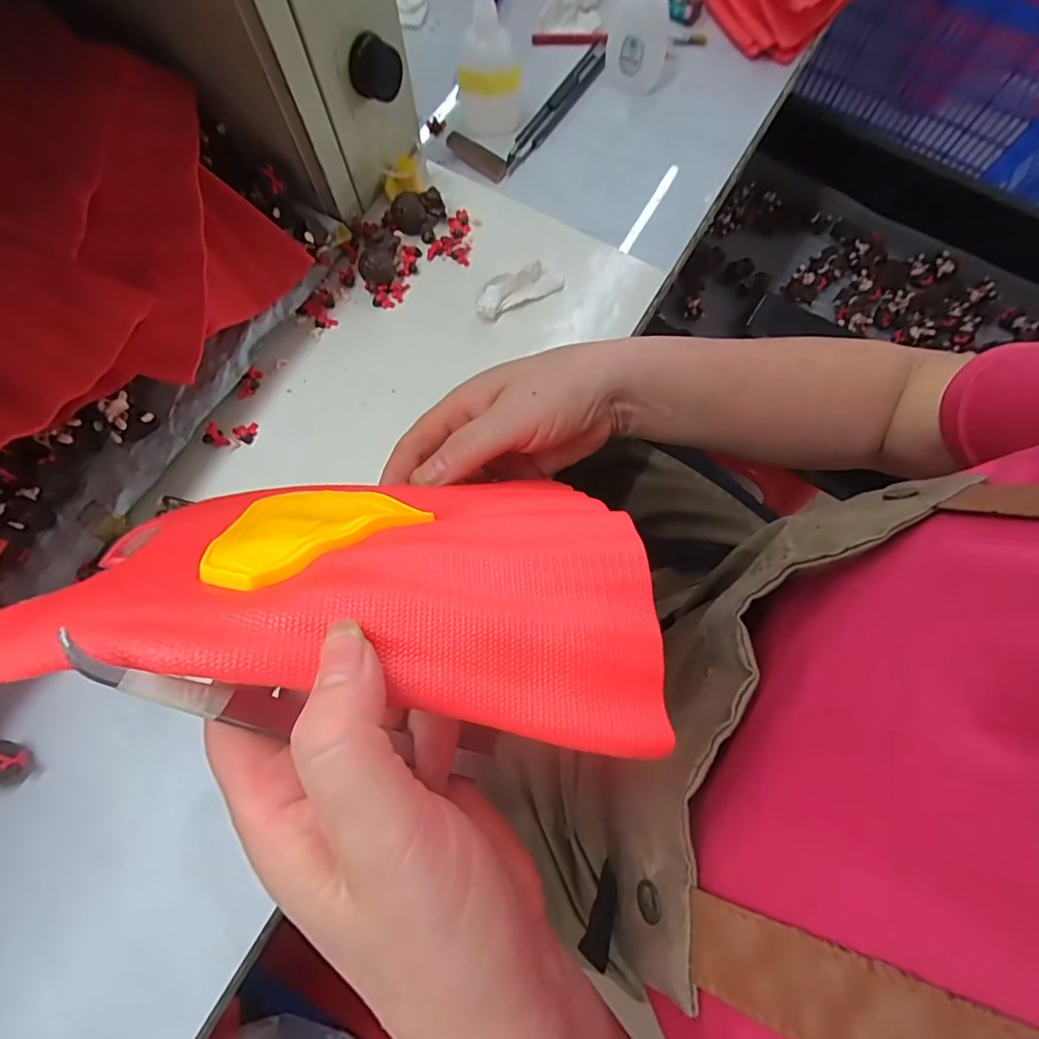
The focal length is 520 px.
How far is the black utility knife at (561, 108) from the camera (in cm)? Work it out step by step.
Opposite edges: (605, 46), (507, 165)
Physical size across the view ~ 12.2 cm
Apparent size = sqrt((605 - 507)**2 + (165 - 46)**2) = 154 px
Distance = focal length * physical size / apparent size = 520 * 12.2 / 154 = 41.2 cm
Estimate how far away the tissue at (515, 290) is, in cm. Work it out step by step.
Opposite edges: (476, 311), (557, 274)
Physical size across the view ~ 6.2 cm
Apparent size = sqrt((557 - 476)**2 + (311 - 274)**2) = 89 px
Distance = focal length * physical size / apparent size = 520 * 6.2 / 89 = 36.2 cm
